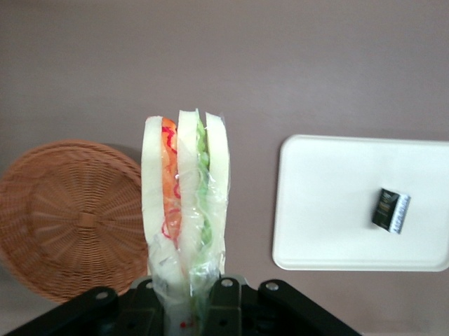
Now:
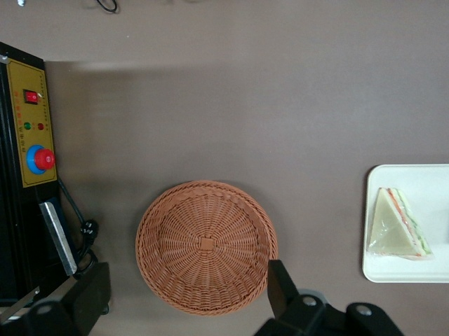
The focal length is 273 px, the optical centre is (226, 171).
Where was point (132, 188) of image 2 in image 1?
out of view
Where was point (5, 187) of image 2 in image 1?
out of view
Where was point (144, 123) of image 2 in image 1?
[9, 65]
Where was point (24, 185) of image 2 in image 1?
out of view
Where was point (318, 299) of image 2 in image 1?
on the gripper
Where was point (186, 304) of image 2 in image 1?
[59, 293]
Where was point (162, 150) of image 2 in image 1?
[34, 103]
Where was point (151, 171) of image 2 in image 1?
[20, 128]
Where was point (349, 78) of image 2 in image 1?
[263, 30]
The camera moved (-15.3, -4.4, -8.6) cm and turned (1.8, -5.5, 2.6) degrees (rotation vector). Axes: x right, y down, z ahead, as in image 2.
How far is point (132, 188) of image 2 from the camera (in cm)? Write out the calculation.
Match in image 1: out of view, so can't triangulate
Depth by eye: about 60.0 cm
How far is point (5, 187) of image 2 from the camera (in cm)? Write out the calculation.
Match in image 1: out of view, so can't triangulate
Depth by eye: about 45.7 cm
